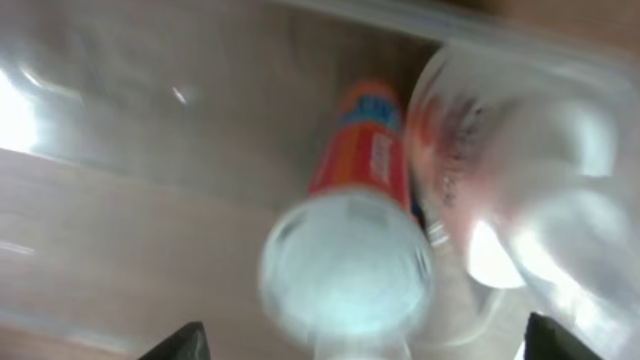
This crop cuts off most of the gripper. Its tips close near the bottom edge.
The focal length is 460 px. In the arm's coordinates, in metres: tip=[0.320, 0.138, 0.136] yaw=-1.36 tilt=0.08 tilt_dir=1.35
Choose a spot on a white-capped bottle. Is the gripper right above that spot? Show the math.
White-capped bottle: pixel (346, 273)
Where the gripper would land: (349, 333)
Offset right in the picture ≈ -0.001 m
Offset up in the picture ≈ 0.016 m
Picture right, in the arm's axes = (cos(yaw), sin(yaw)) = (cos(-1.36), sin(-1.36)) = (0.209, -0.978)
Picture up, in the arm's axes = (-sin(yaw), cos(yaw)) = (0.978, 0.209)
Move = offset right · picture right + offset up · picture up = -0.001 · (0.209, -0.978) + 0.016 · (0.978, 0.209) = (0.015, 0.004) m
New position = tip + move = (0.320, 0.138) + (0.015, 0.004) = (0.335, 0.142) m
Length of the move = √(0.015² + 0.004²) = 0.016 m
Lined up (within 0.02 m)? 0.016 < 0.02, so yes
